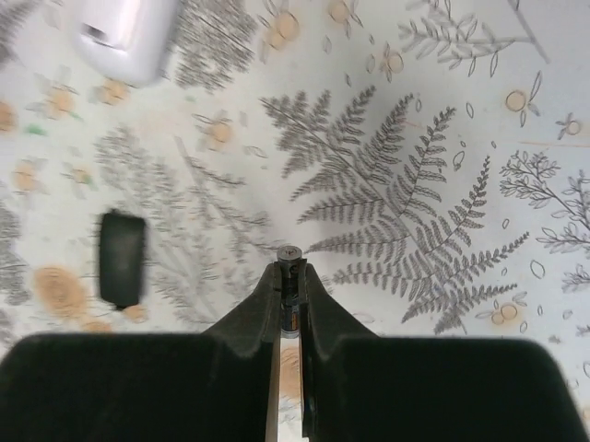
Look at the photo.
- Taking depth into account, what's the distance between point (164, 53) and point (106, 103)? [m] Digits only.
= 0.045
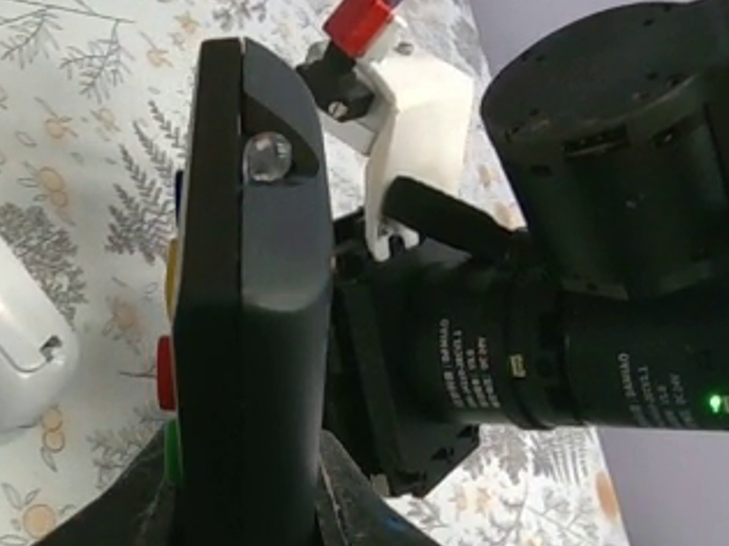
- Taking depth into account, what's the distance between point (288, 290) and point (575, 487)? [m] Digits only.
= 0.670
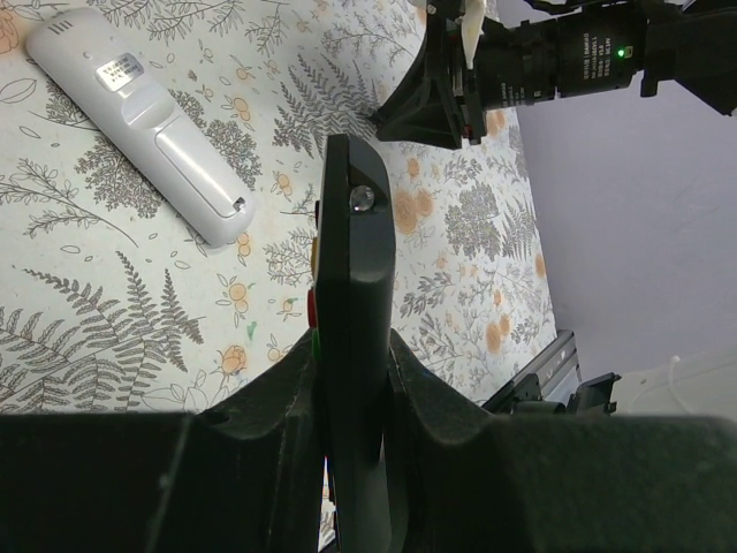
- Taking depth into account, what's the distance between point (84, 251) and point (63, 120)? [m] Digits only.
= 0.069
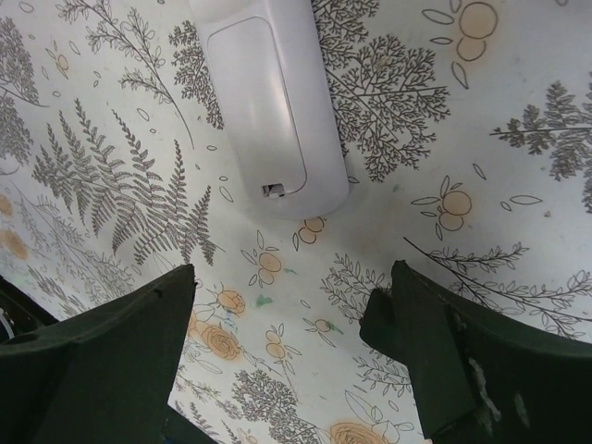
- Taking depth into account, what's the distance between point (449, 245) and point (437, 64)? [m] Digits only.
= 0.067
